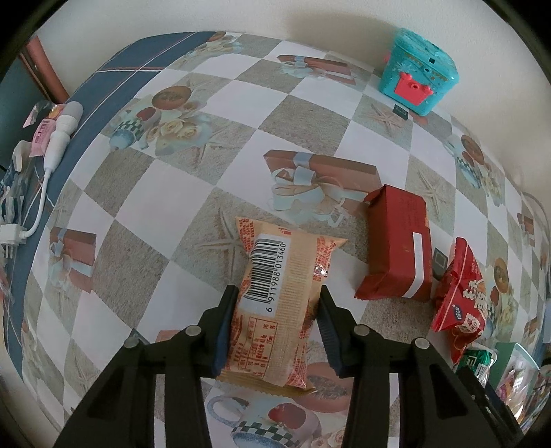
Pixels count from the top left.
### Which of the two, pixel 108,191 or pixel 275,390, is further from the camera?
Pixel 108,191.

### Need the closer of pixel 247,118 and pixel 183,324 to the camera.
Pixel 183,324.

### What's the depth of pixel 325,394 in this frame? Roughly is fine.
4 in.

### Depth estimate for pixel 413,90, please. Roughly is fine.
6 in.

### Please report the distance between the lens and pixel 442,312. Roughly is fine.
4 in.

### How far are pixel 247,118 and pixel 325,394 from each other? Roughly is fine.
9 in.

